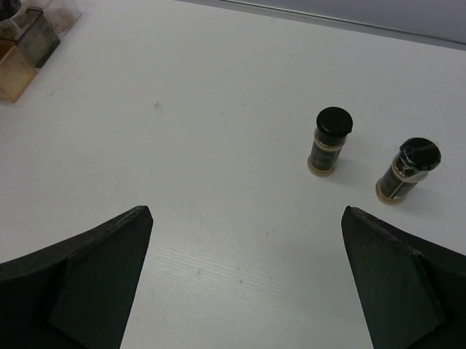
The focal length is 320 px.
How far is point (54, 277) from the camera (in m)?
0.077
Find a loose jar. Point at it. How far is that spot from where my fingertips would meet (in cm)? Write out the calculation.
Where the fingertips would meet: pixel (244, 212), depth: about 14.9 cm
Loose jar: pixel (330, 140), depth: about 36.3 cm
Ahead = object depth - fingertip depth = 36.3 - 14.9 = 21.4 cm
Right of the fingertips: about 9.7 cm
Down from the fingertips: about -5.2 cm
Total distance = sqrt(ahead^2 + right^2 + down^2) = sqrt(21.4^2 + 9.7^2 + (-5.2)^2) = 24.1 cm
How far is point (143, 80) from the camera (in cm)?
54.2
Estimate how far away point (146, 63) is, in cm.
56.0
